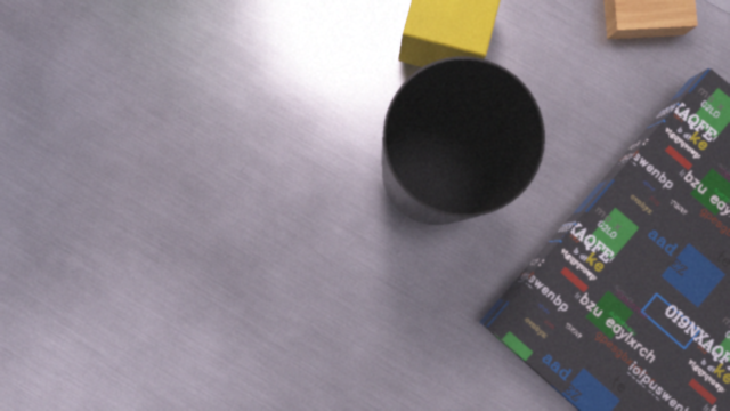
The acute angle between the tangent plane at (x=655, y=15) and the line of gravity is 90°.
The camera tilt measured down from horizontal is 85°.
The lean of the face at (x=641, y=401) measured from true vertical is 90°.
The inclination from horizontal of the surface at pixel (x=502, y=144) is 89°.
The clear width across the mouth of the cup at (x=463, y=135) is 6 centimeters.
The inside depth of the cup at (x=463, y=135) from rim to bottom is 10 centimeters.
